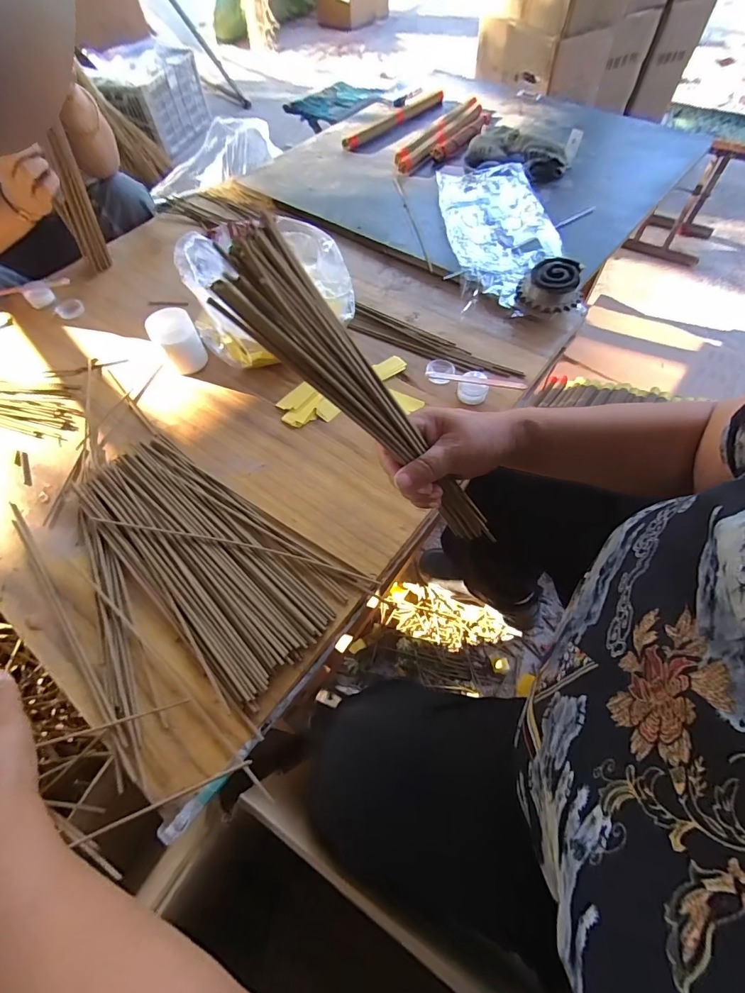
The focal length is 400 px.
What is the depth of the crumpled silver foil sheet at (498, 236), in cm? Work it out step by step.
Edge pixels: (436, 172), (512, 309)
Physical size: about 25.6 cm
Size in pixels = sqrt((512 - 436)^2 + (309 - 172)^2) = 157 px
Distance from the camera = focal length * physical size / size in pixels = 400 * 25.6 / 157 = 65.2 cm
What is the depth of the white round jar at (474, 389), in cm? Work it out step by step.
Edge pixels: (472, 371), (472, 406)
Physical size: about 4.4 cm
Size in pixels = 406 - 371 = 35 px
Distance from the camera = focal length * physical size / size in pixels = 400 * 4.4 / 35 = 50.3 cm
